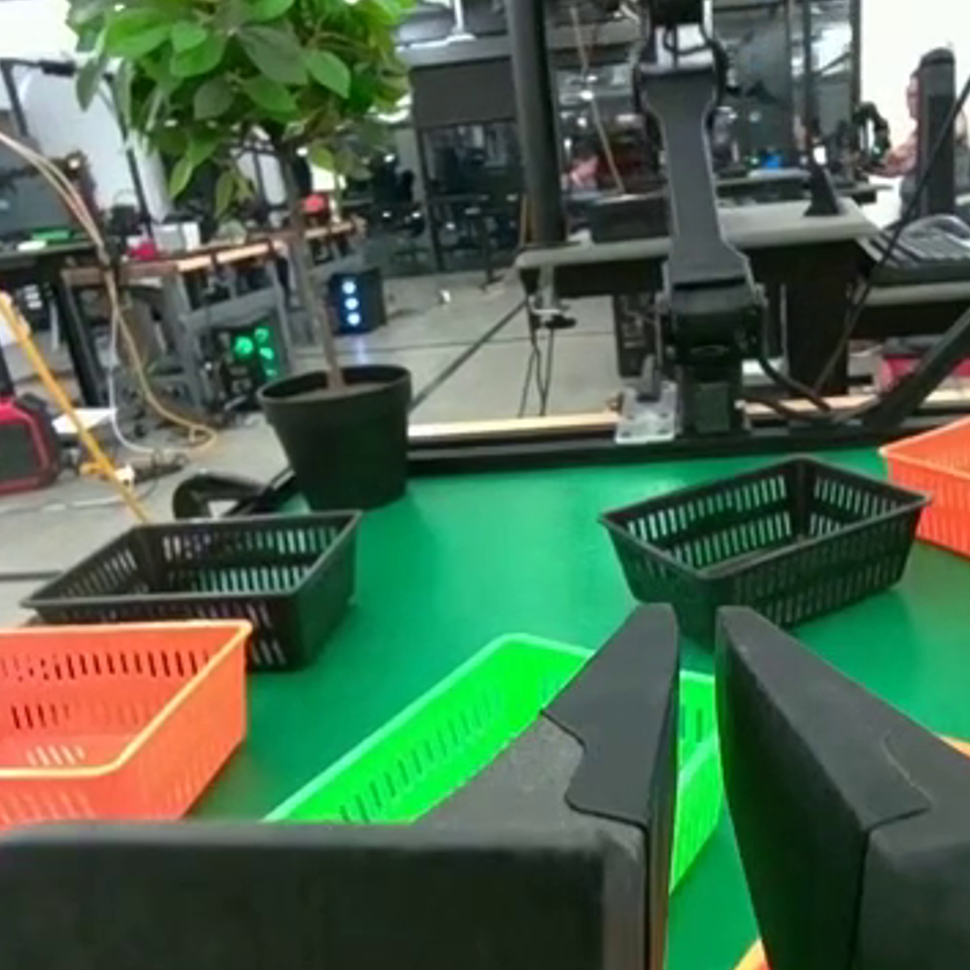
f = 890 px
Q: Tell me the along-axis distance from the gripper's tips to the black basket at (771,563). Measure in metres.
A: 0.31 m
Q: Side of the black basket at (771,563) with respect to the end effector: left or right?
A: Right
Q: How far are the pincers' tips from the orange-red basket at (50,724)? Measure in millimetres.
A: 442 mm
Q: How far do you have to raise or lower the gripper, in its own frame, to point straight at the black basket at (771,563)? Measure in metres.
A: Down 0.13 m
